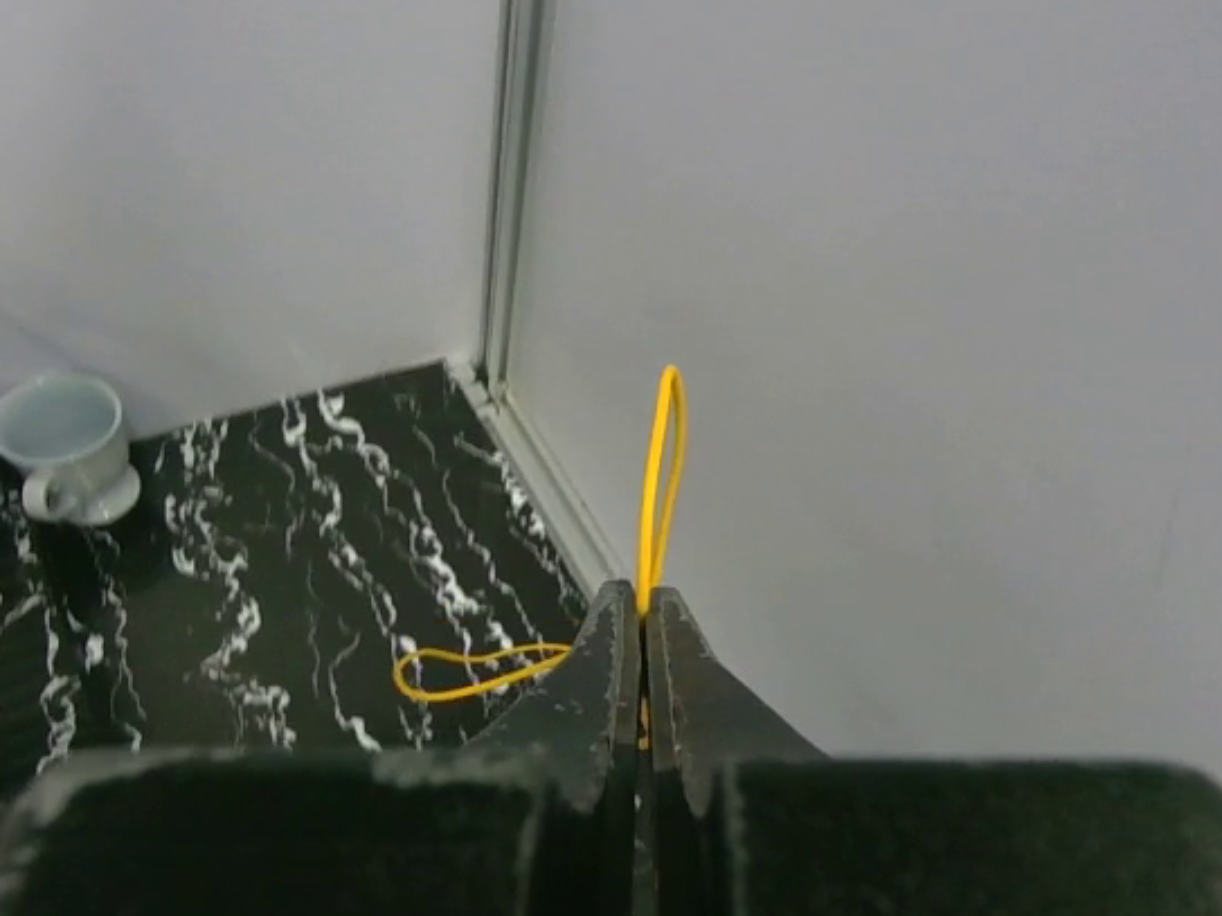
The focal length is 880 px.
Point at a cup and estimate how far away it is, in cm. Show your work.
Pixel: (55, 424)
Opposite edges: (43, 374), (79, 523)
Span in pixels = √((79 − 43)² + (523 − 374)²) = 153 px
Actual span ≈ 11.5 cm
Distance = focal length × actual span / span in pixels = 880 × 11.5 / 153 = 66.1 cm
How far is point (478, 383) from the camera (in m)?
0.879
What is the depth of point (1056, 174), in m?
0.347
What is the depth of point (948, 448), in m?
0.437
